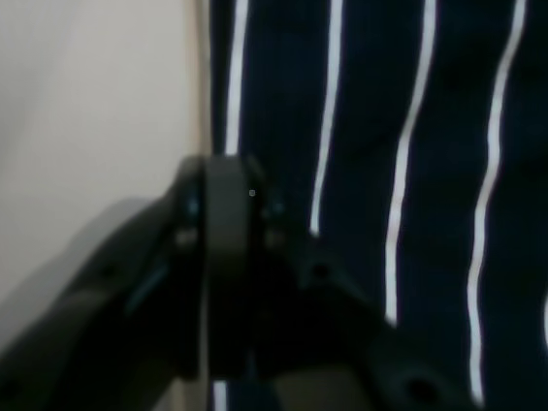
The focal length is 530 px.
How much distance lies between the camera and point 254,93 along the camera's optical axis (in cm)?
14.3

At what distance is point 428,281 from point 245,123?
0.250ft

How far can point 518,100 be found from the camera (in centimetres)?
16.9

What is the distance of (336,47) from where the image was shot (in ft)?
0.489

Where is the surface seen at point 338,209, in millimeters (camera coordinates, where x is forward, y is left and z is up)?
(158, -18, -1)

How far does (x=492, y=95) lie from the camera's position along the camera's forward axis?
0.547 ft

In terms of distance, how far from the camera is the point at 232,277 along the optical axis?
10.0cm

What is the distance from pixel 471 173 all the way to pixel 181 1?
0.326ft

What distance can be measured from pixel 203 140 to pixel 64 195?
4.0cm

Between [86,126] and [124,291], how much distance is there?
7.2 centimetres

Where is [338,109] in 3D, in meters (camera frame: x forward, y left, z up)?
(0.152, -0.017, 0.027)

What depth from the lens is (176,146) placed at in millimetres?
142

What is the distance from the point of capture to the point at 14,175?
132 millimetres

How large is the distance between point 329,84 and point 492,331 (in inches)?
3.82

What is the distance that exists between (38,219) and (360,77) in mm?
97

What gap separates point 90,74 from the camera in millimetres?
135

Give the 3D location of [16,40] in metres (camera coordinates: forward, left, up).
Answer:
(0.129, 0.066, 0.042)

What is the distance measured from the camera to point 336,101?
0.152 metres
